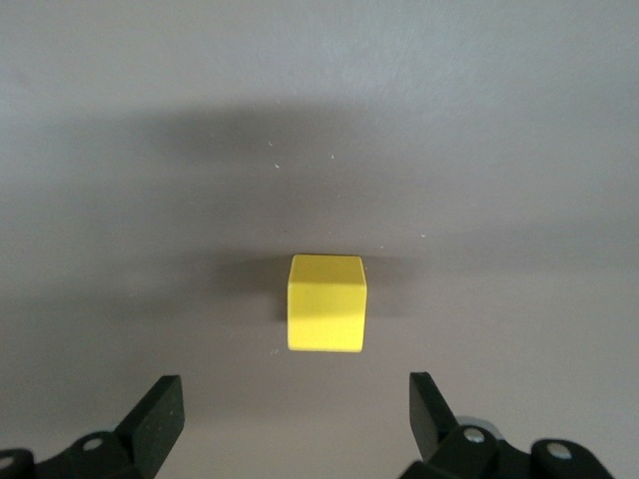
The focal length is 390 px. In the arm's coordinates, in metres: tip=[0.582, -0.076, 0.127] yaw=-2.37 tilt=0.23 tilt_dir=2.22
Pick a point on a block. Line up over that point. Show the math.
Block: pixel (325, 304)
Going straight down, the gripper lands at: (307, 286)
Offset right in the image ~ 0.012 m
Offset up in the image ~ -0.013 m
Image right, in the arm's axes = (cos(yaw), sin(yaw)) = (cos(-2.37), sin(-2.37)) = (-0.717, -0.697)
Image up, in the arm's axes = (-sin(yaw), cos(yaw)) = (0.697, -0.717)
Move = offset right * image right + offset up * image up = 0.012 * (-0.717, -0.697) + (-0.013) * (0.697, -0.717) = (-0.018, 0.001) m
New position = tip + move = (0.582, -0.076) + (-0.018, 0.001) = (0.564, -0.075) m
Length of the move = sqrt((-0.018)**2 + 0.001**2) = 0.018 m
Already lined up (within 0.02 m)? 0.018 < 0.02, so yes
